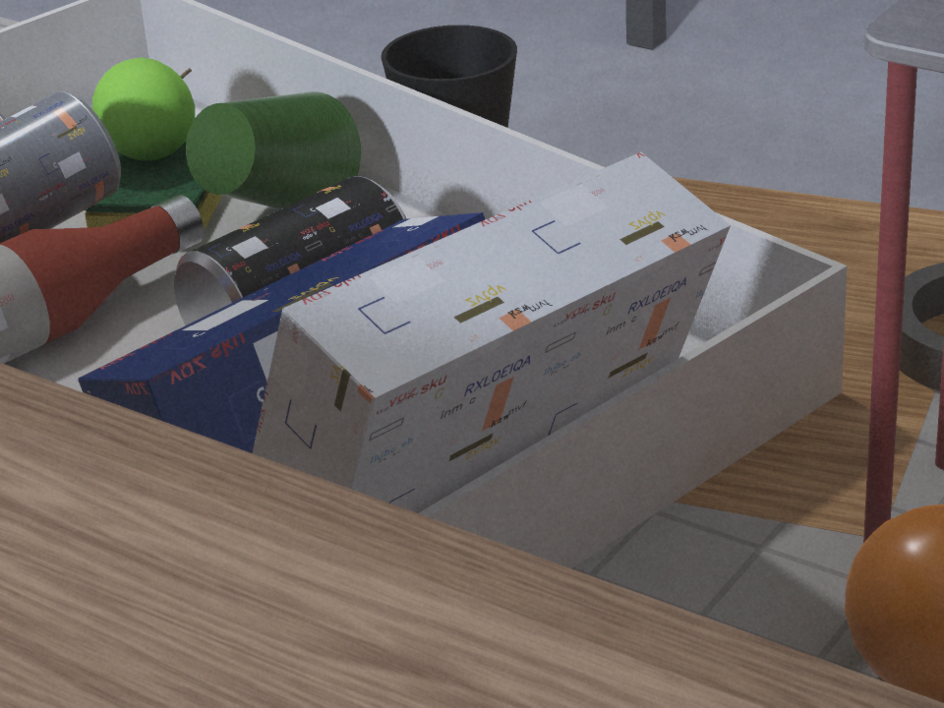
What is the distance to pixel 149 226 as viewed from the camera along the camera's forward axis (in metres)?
1.188

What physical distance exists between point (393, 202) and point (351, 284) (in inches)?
12.48

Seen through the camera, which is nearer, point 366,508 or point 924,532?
point 366,508

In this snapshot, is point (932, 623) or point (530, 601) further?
point (932, 623)

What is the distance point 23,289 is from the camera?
112.3 cm

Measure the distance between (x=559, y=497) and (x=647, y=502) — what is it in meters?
0.067

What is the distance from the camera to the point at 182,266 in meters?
1.120

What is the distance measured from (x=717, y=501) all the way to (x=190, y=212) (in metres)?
0.370

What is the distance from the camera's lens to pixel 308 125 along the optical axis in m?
1.224

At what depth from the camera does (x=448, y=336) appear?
838 mm

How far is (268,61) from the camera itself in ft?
4.408

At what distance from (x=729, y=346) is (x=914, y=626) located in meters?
0.201

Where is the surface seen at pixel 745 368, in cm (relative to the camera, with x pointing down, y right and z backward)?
(0.7, 13.2, -101.5)

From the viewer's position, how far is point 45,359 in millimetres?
1152

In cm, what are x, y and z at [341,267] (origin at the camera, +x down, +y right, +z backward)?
(-4.3, -6.5, -105.7)

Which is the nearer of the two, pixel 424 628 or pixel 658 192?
pixel 424 628

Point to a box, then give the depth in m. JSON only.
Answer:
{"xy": [489, 336], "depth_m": 0.843}

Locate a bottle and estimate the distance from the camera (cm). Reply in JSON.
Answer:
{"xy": [82, 269], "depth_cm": 114.6}

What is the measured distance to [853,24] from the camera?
346.7cm
